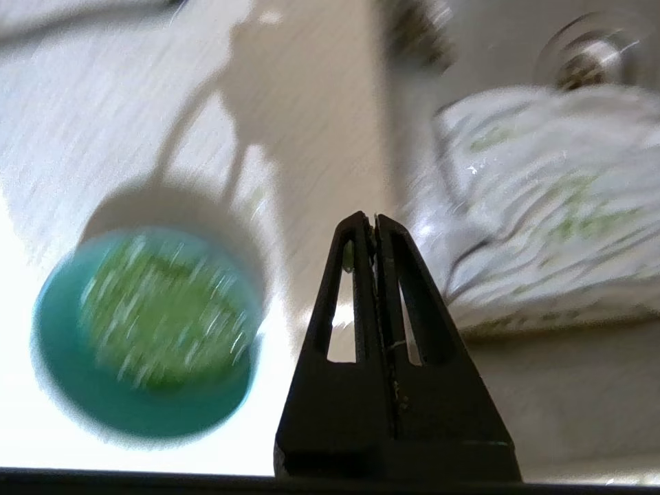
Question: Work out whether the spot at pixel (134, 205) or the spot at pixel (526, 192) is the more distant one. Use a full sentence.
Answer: Of the spot at pixel (134, 205) and the spot at pixel (526, 192), the one with the larger depth is the spot at pixel (526, 192).

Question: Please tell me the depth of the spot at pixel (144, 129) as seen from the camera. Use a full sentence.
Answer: The photo places the spot at pixel (144, 129) at a depth of 0.234m.

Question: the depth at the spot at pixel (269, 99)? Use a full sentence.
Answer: The camera sees the spot at pixel (269, 99) at a depth of 0.232m.

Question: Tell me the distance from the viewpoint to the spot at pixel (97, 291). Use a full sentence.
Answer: The depth of the spot at pixel (97, 291) is 0.258m.

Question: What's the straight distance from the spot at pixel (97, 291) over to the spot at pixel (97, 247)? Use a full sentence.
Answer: From the spot at pixel (97, 291) to the spot at pixel (97, 247) it is 0.028m.

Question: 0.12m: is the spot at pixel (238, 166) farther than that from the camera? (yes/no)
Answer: Yes.

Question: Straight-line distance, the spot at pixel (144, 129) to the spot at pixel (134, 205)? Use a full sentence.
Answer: In the real scene, the spot at pixel (144, 129) and the spot at pixel (134, 205) are separated by 0.041m, point to point.

